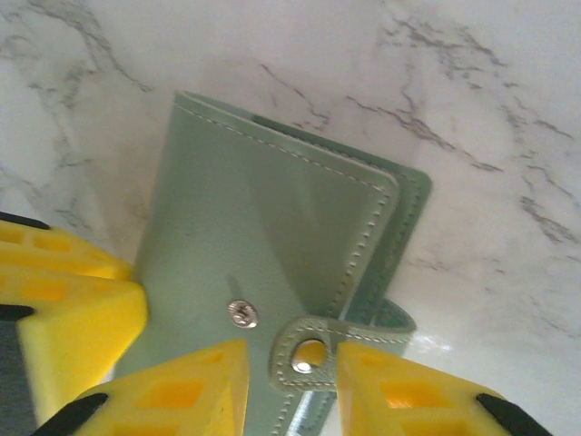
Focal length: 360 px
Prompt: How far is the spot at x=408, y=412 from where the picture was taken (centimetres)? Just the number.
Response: 5.8

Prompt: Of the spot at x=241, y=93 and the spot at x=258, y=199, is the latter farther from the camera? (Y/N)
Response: N

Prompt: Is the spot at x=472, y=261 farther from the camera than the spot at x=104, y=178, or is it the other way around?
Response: spot at x=104, y=178

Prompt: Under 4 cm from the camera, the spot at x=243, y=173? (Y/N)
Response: N

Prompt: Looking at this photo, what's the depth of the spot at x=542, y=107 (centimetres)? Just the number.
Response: 9.3

